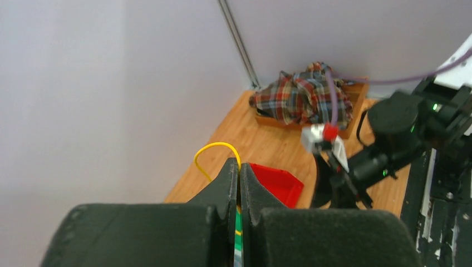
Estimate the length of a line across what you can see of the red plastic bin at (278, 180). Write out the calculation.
Actual size: about 14.9 cm
Opposite edges: (259, 164), (299, 198)
Size in the image = sqrt((299 - 259)^2 + (198 - 164)^2) = 52 px
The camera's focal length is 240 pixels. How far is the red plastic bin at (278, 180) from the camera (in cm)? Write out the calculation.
Distance = focal length * actual size / size in the image = 240 * 14.9 / 52 = 68.8 cm
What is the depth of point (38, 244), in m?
0.599
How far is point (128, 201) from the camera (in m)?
0.775
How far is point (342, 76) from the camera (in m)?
0.845
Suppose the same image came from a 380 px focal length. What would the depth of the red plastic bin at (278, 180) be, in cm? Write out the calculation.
Distance = focal length * actual size / size in the image = 380 * 14.9 / 52 = 108.9 cm
